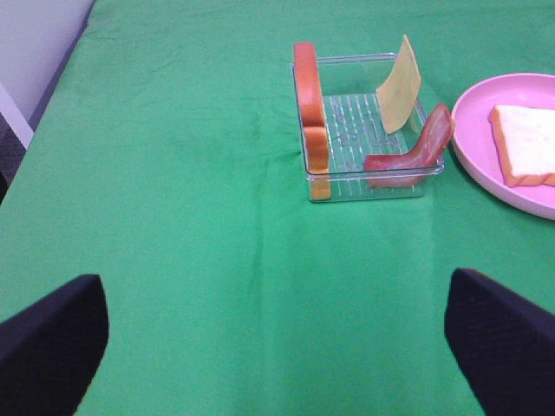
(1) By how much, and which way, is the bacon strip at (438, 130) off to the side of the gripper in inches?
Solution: right by 6.2 in
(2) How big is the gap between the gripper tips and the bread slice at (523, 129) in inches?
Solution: about 17.3 in
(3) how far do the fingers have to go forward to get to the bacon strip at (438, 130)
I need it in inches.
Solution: about 11.7 in
